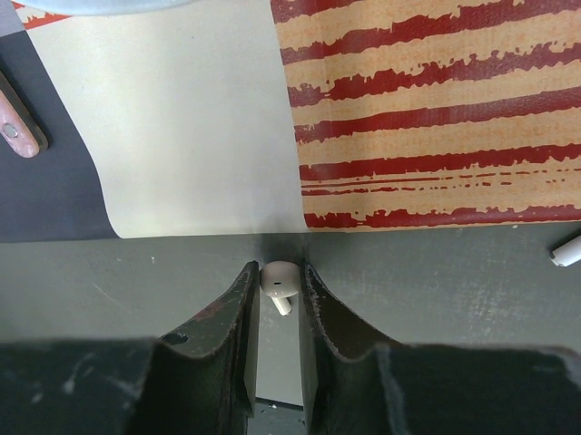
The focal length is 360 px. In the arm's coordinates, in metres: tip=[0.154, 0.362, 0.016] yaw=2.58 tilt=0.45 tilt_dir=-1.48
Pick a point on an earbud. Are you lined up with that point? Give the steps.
Earbud: at (279, 275)
Going straight down, the gripper lands at: (281, 268)
Error right in the picture ≈ 0.000 m
Error up in the picture ≈ 0.001 m
Picture right, in the arm's axes = (cos(yaw), sin(yaw)) = (cos(2.58), sin(2.58)) = (-0.846, 0.533)
Picture up, in the arm's axes = (-sin(yaw), cos(yaw)) = (-0.533, -0.846)
Move = error right * picture right + error up * picture up = 0.000 * (-0.846, 0.533) + 0.001 * (-0.533, -0.846) = (-0.001, -0.001) m
Goal = tip + move = (0.154, 0.362) + (-0.001, -0.001) = (0.153, 0.361) m
Distance to move = sqrt((-0.001)^2 + (-0.001)^2) = 0.001 m
Lined up (within 0.02 m)? 0.001 < 0.02, so yes
